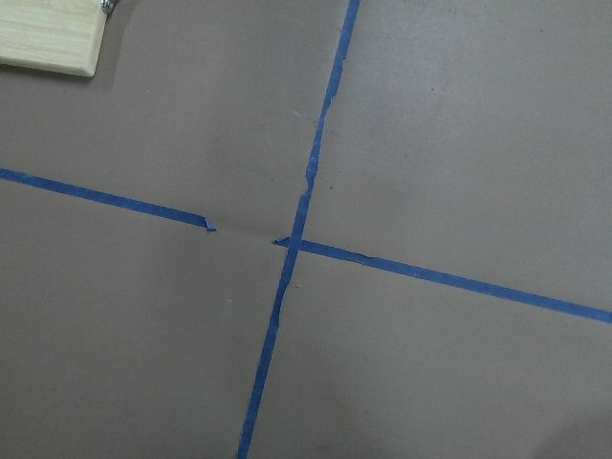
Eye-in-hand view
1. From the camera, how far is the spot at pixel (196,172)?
approx. 0.410 m
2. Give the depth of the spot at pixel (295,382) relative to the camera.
approx. 0.397 m
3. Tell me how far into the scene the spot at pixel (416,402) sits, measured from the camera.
approx. 0.393 m
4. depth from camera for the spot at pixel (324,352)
approx. 0.398 m
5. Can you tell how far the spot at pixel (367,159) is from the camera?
approx. 0.405 m
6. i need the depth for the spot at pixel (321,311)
approx. 0.400 m
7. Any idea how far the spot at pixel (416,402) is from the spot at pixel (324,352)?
approx. 0.092 m
